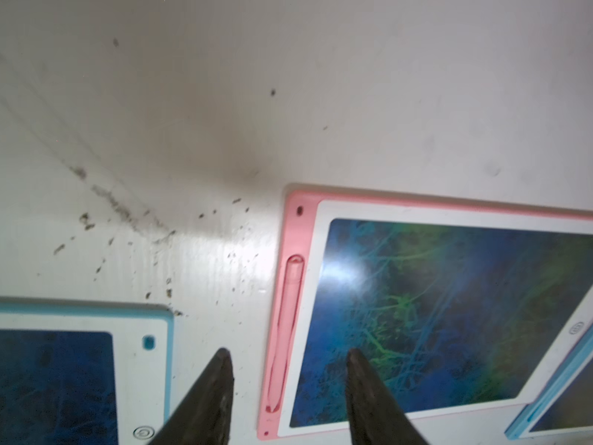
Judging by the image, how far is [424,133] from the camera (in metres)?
0.129

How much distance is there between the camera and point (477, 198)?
0.153 metres

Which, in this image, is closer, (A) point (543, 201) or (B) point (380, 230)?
(B) point (380, 230)

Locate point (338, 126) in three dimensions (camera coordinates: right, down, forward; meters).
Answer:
(0.020, -0.043, 0.118)

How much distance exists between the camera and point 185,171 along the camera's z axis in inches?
4.39

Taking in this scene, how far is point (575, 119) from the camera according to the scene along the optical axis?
0.475 feet

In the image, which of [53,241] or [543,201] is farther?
[543,201]

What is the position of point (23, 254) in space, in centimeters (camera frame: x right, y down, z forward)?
(-12.6, 1.4, 11.1)

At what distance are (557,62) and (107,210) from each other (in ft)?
0.757

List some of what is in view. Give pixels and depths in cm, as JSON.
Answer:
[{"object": "stylus", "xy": [288, 327], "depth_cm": 15.8}, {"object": "tablet", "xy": [435, 215], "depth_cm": 14.5}]

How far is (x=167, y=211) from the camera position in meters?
0.117

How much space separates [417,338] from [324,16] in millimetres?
195

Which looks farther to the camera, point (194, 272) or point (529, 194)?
point (529, 194)

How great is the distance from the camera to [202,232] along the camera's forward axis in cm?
12.5

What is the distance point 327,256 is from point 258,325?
6.1cm

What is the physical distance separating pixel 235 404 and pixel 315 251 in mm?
128

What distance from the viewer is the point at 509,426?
284 millimetres

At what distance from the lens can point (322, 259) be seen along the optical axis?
14.1 centimetres
